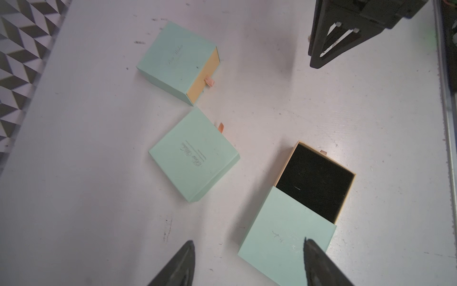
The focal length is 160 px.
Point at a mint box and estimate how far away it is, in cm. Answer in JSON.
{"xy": [302, 206], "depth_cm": 20.0}
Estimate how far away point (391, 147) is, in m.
0.243
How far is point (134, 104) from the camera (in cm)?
26.5
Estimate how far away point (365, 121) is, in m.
0.251
